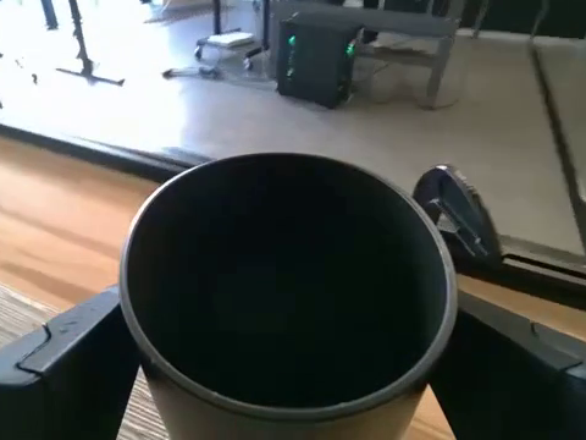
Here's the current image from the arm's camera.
Looking at the image, how far left or right of the fingertips is the dark cylindrical cup at pixel column 286, row 286? [centimetres] Return JSON. Count right as positive.
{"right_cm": 0.4}
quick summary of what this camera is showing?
A dark, round, open-topped container sits between black gripper fingers over a wood-look surface, with a pale floor and a black box with green lights in the background.
Distance the end effector must still advance to draw level with the dark cylindrical cup at pixel column 286, row 286? [centimetres] Return JSON.
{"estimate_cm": 2.0}
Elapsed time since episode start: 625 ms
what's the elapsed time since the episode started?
It's 625 ms.
